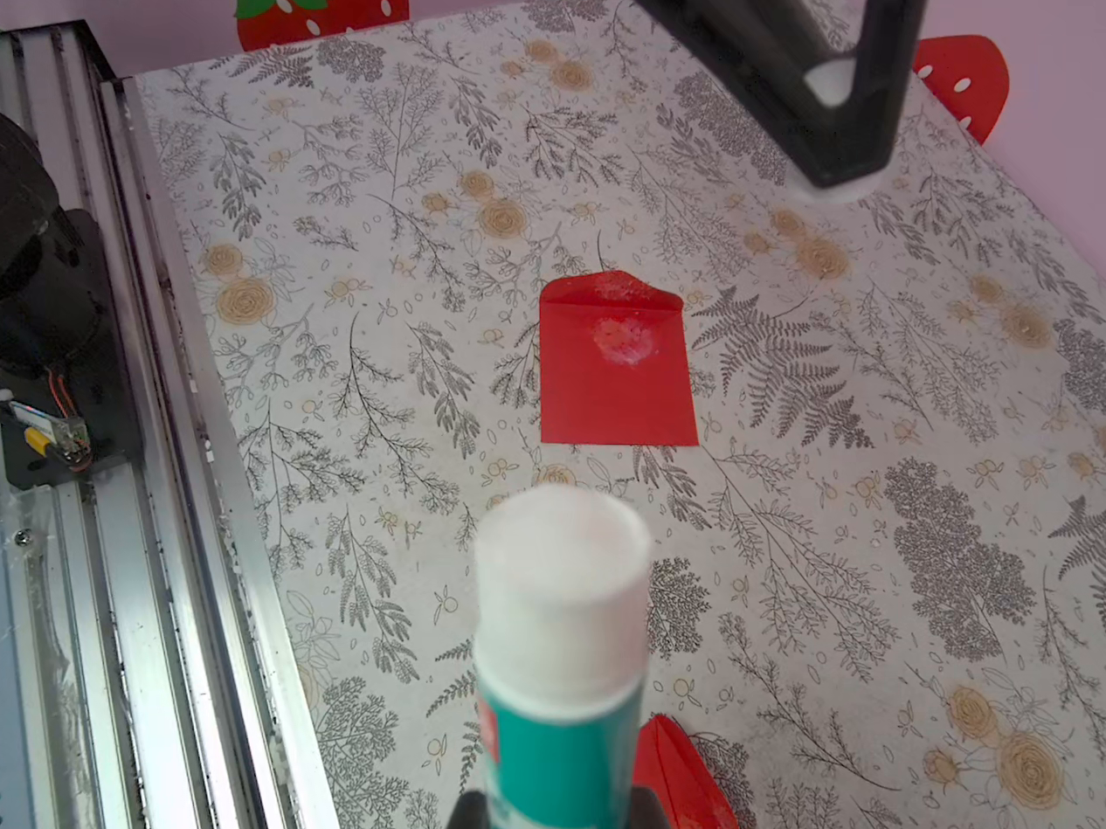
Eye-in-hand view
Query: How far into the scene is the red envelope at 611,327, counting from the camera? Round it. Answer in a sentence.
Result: The red envelope at 611,327 lies at roughly 0.41 m from the camera.
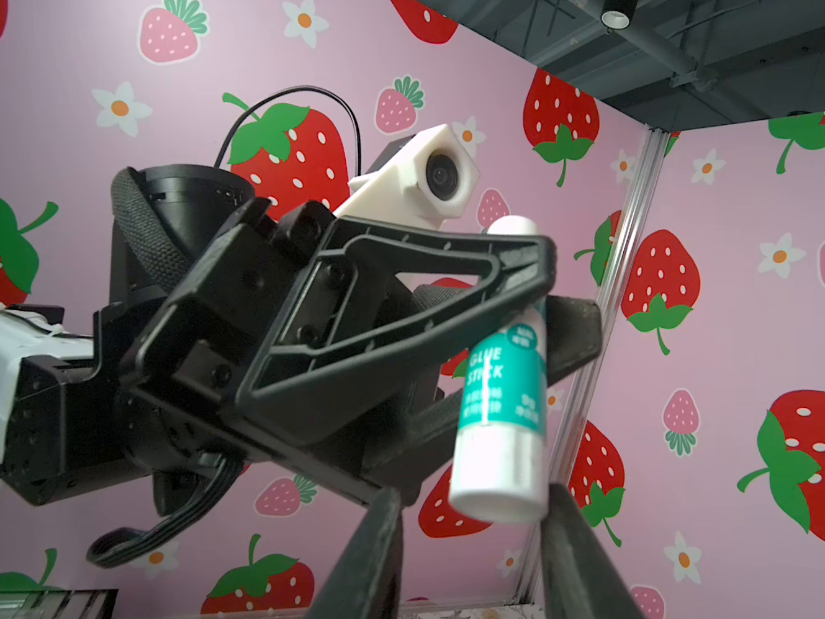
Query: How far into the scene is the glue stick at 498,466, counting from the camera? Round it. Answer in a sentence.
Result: The glue stick at 498,466 lies at roughly 0.08 m from the camera.
